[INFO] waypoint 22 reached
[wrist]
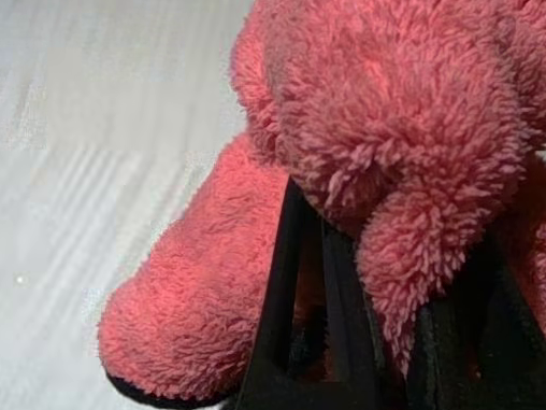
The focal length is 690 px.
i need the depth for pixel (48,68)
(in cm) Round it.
About 41 cm.

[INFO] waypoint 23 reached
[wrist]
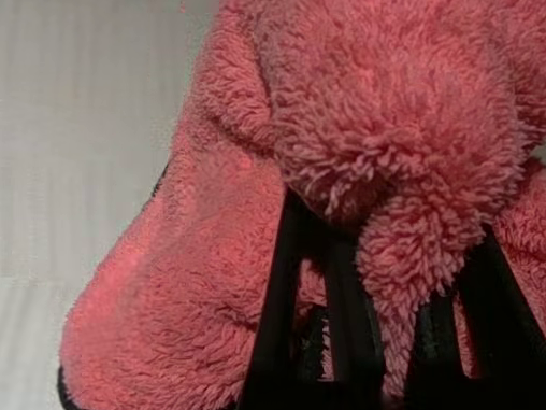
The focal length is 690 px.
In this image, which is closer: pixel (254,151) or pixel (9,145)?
Pixel (254,151), I think.

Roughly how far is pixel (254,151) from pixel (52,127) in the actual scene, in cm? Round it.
My estimate is 18 cm.

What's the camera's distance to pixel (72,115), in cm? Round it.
Looks like 30 cm.

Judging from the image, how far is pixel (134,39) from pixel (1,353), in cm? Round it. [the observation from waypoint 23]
Best guess: 14 cm.

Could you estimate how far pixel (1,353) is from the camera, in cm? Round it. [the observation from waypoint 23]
Estimated at 26 cm.

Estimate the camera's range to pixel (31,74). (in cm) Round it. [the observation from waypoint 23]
Approximately 30 cm.

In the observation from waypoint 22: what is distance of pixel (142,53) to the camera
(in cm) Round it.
40 cm.

